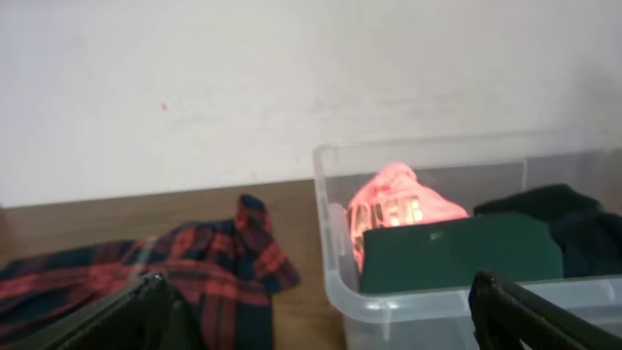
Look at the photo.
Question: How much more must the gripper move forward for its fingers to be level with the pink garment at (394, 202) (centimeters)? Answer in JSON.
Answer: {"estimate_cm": 26}

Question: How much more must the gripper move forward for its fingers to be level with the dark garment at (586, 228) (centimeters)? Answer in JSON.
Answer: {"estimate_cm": 21}

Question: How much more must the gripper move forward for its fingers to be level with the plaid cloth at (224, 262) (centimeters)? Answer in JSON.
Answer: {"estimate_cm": 20}

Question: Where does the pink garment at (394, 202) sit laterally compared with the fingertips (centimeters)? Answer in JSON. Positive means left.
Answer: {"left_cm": -10}

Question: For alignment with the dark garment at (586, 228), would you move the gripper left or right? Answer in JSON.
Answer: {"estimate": "right"}

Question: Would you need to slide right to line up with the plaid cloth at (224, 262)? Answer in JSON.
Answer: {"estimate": false}

